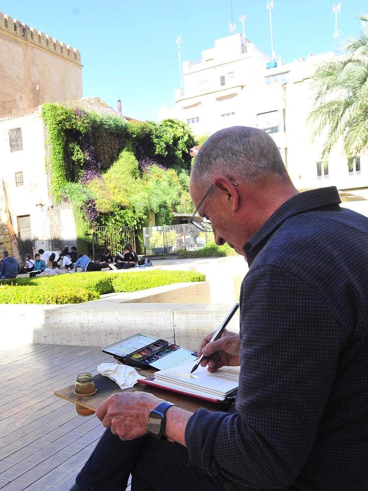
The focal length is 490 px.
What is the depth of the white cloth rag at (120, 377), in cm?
192.8
